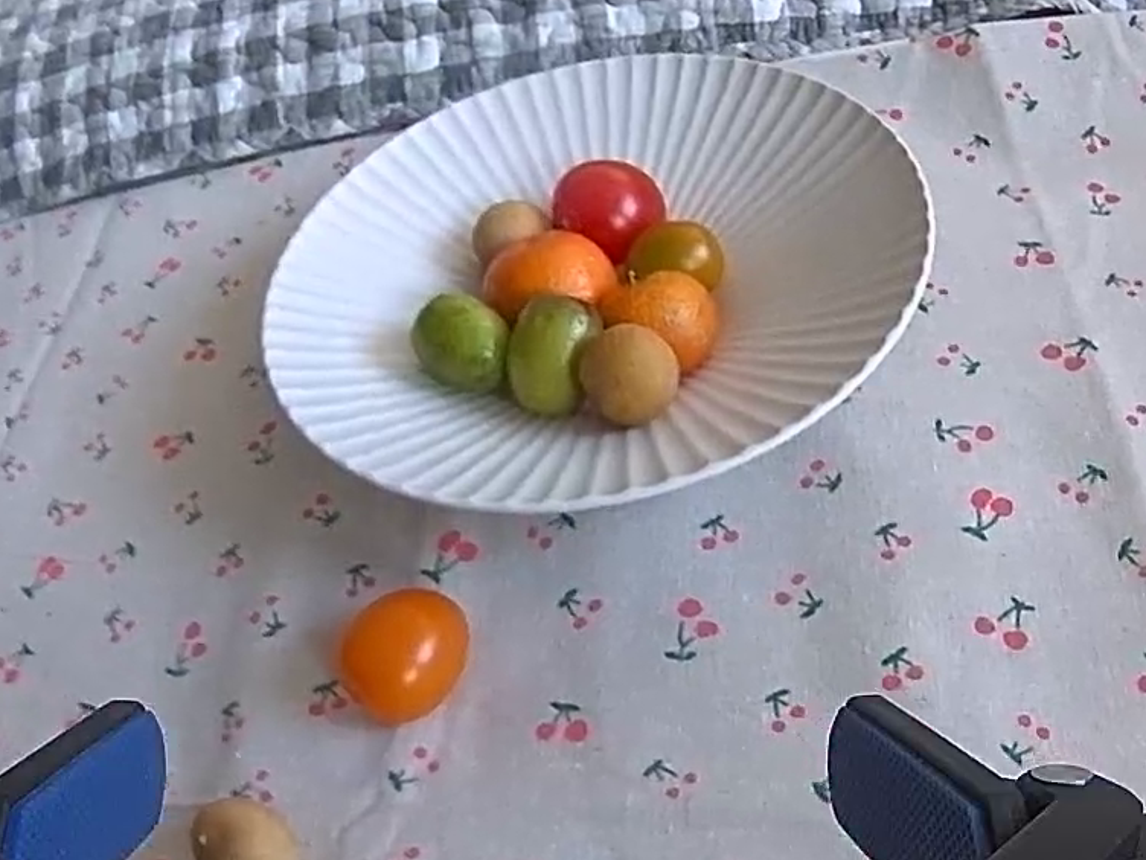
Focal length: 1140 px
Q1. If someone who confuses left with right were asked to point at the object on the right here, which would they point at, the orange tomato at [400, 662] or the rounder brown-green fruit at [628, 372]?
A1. the orange tomato

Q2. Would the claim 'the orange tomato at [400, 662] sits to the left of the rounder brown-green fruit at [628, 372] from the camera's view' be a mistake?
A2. no

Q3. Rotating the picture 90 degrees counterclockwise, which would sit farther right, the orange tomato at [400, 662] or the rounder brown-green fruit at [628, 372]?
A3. the orange tomato

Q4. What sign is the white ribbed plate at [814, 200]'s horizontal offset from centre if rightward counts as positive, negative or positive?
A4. positive

